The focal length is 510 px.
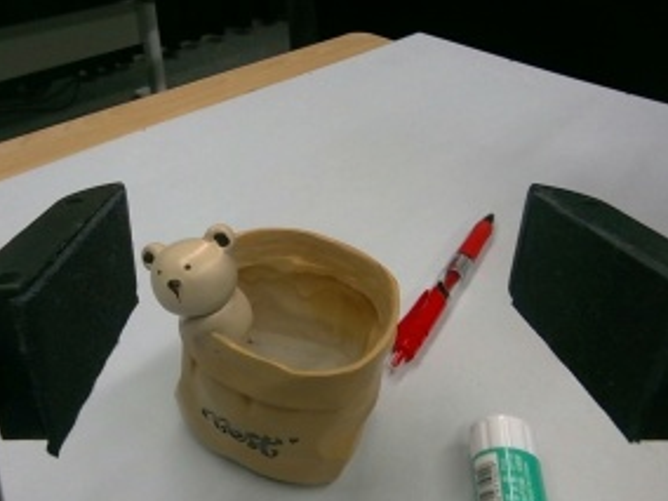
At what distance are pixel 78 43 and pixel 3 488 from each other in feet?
5.653

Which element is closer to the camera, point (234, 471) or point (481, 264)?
point (234, 471)

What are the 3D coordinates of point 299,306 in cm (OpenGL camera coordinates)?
(-1.6, -2.5, -23.0)

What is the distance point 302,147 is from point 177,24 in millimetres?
2175

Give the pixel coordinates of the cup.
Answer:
(290, 353)

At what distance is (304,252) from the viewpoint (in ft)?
0.683

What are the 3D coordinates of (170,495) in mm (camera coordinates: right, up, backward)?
(-65, -96, -197)

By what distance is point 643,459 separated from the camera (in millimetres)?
228

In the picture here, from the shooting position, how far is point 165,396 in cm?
23.1

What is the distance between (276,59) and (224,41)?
2056 mm

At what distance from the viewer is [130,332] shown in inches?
10.12

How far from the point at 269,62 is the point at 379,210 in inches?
13.26

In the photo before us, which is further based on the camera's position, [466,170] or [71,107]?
[71,107]

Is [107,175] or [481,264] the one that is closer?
[481,264]

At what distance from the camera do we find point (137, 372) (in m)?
0.239

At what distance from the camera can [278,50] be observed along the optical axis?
2.371m

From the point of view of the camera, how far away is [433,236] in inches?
13.21

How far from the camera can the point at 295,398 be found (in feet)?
0.531
